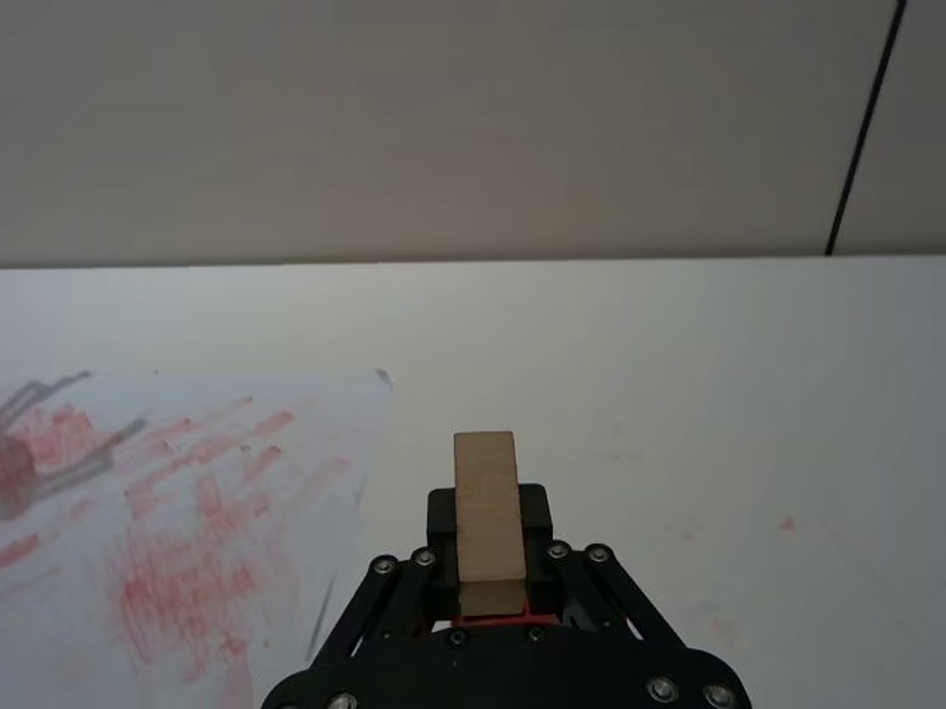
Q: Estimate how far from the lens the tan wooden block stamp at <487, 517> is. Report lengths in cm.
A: 15.0 centimetres, roughly.
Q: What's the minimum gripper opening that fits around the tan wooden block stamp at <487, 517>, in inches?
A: Something like 0.6 inches.
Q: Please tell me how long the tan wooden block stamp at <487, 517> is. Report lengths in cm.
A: It measures roughly 4.7 centimetres.
